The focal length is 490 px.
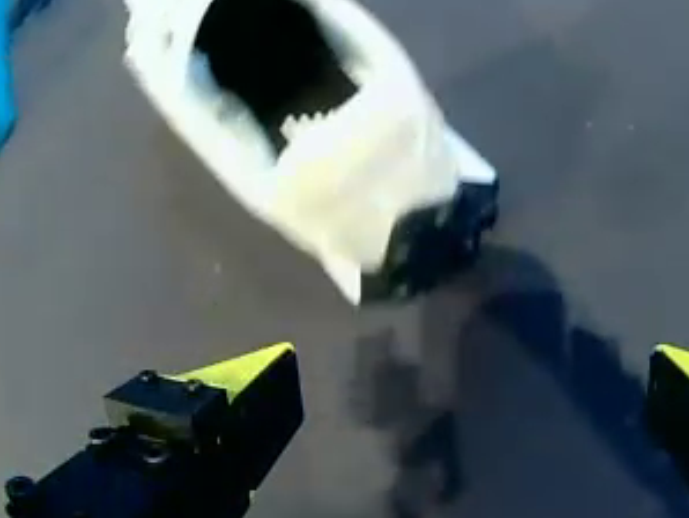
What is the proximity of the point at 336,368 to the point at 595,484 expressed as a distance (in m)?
0.140

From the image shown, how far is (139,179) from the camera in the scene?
0.315 m

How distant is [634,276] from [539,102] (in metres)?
0.105

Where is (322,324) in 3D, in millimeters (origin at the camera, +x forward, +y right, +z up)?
(254, -12, -34)

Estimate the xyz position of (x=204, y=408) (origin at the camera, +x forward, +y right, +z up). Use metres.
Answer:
(0.083, -0.026, -0.027)

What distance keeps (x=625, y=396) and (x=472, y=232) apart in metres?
0.109

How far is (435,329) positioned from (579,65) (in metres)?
0.163

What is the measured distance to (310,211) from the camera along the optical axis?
6.18 inches

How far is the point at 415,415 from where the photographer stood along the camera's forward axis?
231mm

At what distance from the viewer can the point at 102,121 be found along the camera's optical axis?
34.1cm

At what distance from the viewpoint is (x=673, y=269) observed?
19.9 centimetres

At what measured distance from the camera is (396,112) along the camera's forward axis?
0.144 metres

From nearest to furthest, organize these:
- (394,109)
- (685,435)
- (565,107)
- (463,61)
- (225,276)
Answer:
(685,435), (394,109), (565,107), (463,61), (225,276)

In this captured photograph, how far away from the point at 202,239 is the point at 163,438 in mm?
219

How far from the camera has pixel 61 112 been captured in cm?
36.6

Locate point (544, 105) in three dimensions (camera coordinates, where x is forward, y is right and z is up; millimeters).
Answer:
(233, 105, 81)

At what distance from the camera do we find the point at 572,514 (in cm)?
19.7

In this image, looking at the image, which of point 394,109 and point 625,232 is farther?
point 625,232

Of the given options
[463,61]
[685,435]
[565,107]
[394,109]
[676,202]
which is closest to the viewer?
[685,435]

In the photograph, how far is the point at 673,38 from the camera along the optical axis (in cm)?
21.3

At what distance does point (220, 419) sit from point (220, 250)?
20.3 centimetres

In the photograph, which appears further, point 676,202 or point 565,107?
point 565,107
